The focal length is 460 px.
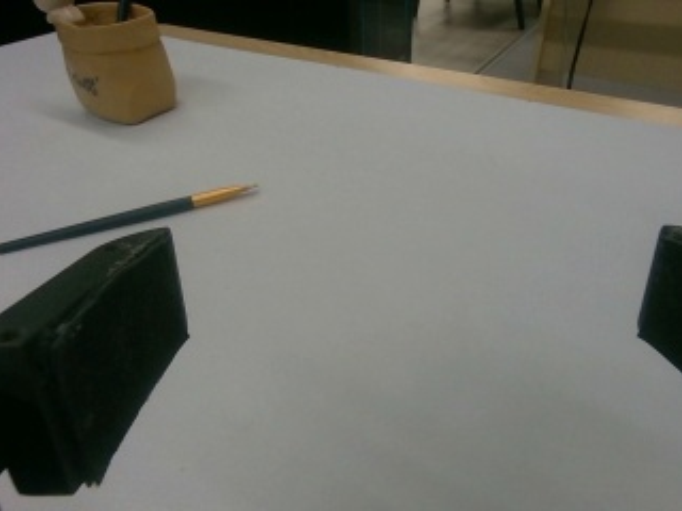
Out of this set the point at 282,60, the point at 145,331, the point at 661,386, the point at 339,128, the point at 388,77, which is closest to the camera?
the point at 145,331

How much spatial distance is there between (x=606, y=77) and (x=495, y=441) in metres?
1.534

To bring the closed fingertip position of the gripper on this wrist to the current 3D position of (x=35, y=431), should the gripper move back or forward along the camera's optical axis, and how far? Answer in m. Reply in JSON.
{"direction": "back", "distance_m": 0.052}

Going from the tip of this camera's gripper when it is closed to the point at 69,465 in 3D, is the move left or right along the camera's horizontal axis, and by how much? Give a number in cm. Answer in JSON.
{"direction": "left", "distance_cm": 5.3}

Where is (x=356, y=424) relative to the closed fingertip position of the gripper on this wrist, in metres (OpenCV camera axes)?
(-0.012, 0.059, 0.066)

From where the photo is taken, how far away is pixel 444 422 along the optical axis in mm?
174

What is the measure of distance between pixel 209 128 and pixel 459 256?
9.61 inches

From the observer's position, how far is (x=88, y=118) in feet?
1.362

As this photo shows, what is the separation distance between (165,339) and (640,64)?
161.2 centimetres

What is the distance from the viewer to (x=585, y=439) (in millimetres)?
162

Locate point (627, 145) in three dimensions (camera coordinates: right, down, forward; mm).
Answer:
(213, -82, 326)

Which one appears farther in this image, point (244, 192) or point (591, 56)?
point (591, 56)

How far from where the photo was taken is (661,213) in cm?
26.1

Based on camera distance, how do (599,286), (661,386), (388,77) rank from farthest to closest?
(388,77) → (599,286) → (661,386)

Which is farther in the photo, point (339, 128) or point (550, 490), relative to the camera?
point (339, 128)

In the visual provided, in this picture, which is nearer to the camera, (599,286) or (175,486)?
(175,486)

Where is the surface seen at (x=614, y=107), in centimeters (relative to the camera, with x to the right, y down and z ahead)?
(26.4, -14.3, 42.4)

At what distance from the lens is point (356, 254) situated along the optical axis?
0.835ft

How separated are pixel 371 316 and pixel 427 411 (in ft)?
0.182

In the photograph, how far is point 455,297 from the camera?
0.224 meters

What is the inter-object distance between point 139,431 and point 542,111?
36.9 cm

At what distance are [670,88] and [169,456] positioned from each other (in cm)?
160.5

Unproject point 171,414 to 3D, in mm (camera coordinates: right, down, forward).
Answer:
(-67, 63, 189)

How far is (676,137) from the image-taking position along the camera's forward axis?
0.333 metres

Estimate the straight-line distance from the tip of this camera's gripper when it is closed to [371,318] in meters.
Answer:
0.110

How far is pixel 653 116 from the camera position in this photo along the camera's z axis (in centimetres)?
40.6

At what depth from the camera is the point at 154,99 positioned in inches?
15.62
